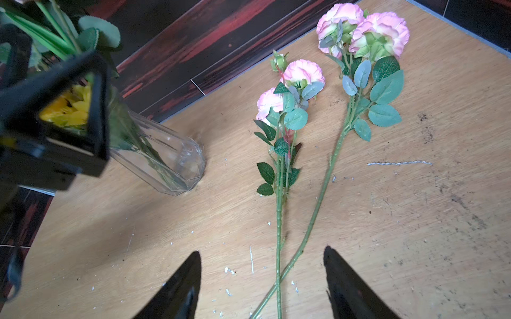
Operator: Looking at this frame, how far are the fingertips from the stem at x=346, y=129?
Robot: 222mm
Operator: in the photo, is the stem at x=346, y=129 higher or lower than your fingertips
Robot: higher
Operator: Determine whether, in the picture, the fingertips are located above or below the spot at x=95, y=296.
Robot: above
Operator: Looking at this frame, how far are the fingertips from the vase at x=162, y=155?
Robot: 274mm
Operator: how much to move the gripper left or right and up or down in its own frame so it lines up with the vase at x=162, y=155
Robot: left 167mm; down 45mm
